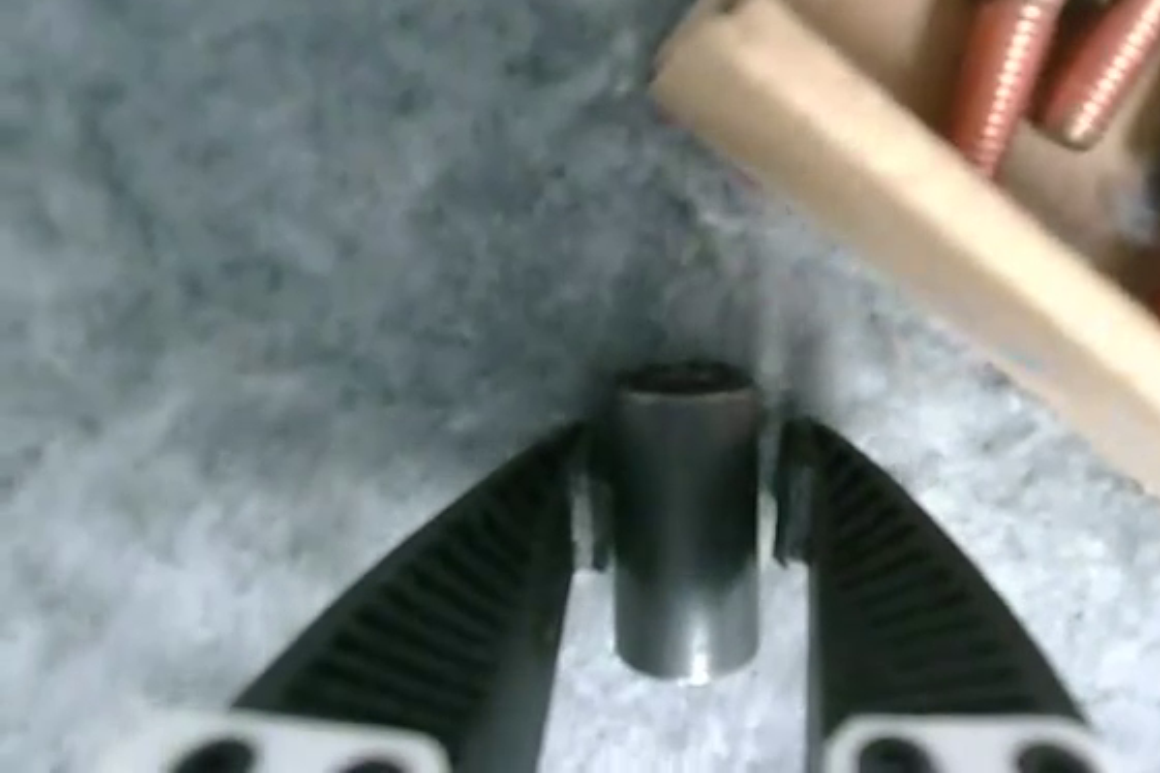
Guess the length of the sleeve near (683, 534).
Around 3.5 centimetres, longest side.
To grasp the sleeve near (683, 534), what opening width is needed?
It measures about 1.7 centimetres.
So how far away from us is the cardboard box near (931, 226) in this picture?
Roughly 6.4 centimetres from the viewpoint.
